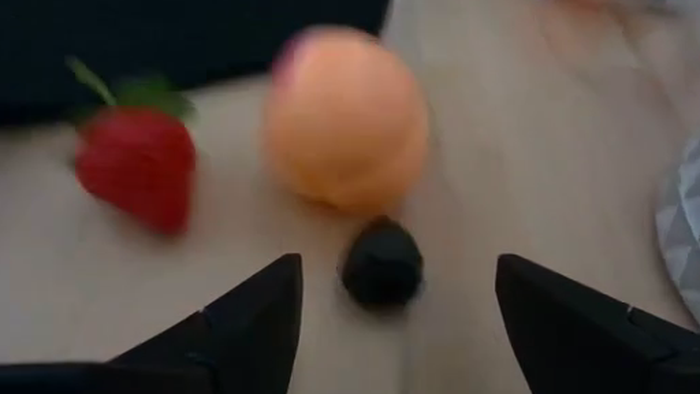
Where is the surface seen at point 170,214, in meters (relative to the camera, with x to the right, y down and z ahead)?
(-0.051, 0.005, 0.126)

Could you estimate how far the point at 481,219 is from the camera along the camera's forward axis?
15.1 cm

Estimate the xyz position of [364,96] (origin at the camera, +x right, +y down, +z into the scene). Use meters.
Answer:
(0.004, -0.026, 0.117)

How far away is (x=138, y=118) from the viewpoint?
0.124m

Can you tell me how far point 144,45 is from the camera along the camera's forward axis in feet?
0.594

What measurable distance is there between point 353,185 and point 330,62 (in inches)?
1.34

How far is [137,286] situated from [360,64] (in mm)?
87

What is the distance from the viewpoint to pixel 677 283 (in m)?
0.137

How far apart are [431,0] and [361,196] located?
15.3 cm

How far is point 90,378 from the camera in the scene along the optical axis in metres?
0.036

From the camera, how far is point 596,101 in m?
0.199

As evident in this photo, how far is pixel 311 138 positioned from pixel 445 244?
57 mm

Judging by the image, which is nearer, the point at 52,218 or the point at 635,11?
the point at 52,218

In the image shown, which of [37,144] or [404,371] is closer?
[404,371]

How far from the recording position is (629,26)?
24.4cm

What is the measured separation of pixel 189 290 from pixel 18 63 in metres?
0.115

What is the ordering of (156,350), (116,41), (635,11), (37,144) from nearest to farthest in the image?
(156,350) → (37,144) → (116,41) → (635,11)

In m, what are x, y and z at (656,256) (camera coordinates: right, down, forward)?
(0.107, 0.021, 0.149)

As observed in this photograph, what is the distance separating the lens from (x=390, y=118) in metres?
0.120

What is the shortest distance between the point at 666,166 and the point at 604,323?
5.78 inches

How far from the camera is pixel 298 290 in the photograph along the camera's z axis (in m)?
0.098

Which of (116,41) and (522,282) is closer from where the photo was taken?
(522,282)

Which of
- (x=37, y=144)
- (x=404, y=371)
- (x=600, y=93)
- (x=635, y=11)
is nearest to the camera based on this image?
(x=404, y=371)
